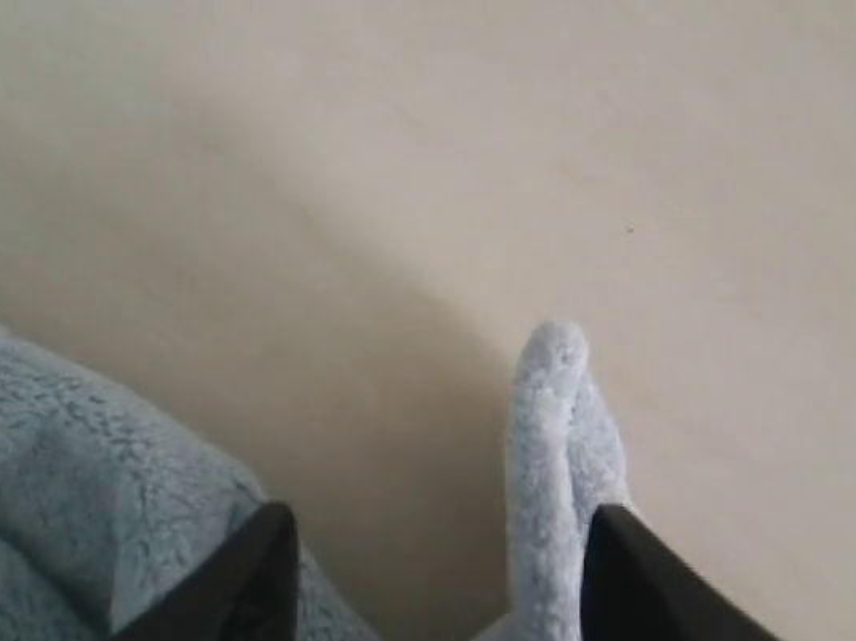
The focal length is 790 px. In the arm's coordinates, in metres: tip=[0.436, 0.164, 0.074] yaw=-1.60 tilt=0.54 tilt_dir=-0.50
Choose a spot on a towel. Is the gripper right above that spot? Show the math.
Towel: at (87, 502)
Where the gripper would land: (360, 514)
Offset right in the picture ≈ -0.059 m
Offset up in the picture ≈ 0.005 m
Picture right, in the arm's axes = (cos(yaw), sin(yaw)) = (cos(-1.60), sin(-1.60)) = (-0.029, -1.000)
Picture up, in the arm's axes = (-sin(yaw), cos(yaw)) = (1.000, -0.029)
Move = offset right × picture right + offset up × picture up = -0.059 × (-0.029, -1.000) + 0.005 × (1.000, -0.029) = (0.007, 0.059) m
Goal = tip + move = (0.436, 0.164) + (0.007, 0.059) = (0.443, 0.223) m
Distance to move = √(0.007² + 0.059²) = 0.059 m
Lined up (within 0.02 m)? 0.059 ≥ 0.02, so no
